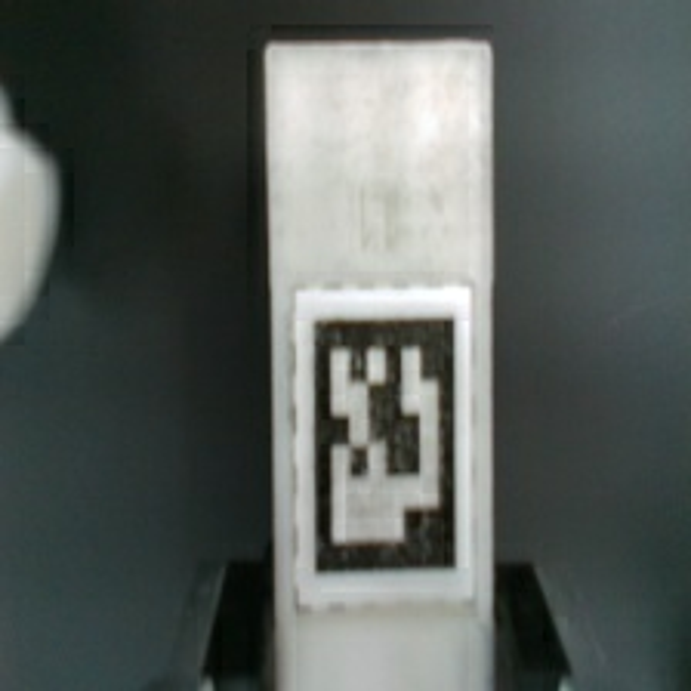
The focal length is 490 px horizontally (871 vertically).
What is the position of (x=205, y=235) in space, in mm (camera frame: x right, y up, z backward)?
(-31, 12, -103)

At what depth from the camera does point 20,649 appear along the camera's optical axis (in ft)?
0.351

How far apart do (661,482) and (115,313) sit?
4.81 inches

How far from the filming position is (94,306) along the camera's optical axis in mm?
103

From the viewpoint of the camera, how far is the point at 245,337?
4.11 inches

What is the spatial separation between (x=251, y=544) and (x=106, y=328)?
4.0 cm

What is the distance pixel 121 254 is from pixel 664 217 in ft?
0.383

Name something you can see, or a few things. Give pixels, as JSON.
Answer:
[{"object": "black-and-white square tag", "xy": [377, 310]}]

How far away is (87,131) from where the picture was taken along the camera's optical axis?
101 mm

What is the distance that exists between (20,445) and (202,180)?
1.99 inches

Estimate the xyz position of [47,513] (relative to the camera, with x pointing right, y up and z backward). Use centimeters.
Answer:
(-6.5, -2.1, -10.5)

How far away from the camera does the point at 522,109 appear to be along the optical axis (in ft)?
0.343

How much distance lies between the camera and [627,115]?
105 millimetres

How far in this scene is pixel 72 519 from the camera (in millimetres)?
105

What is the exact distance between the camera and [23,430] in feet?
0.341
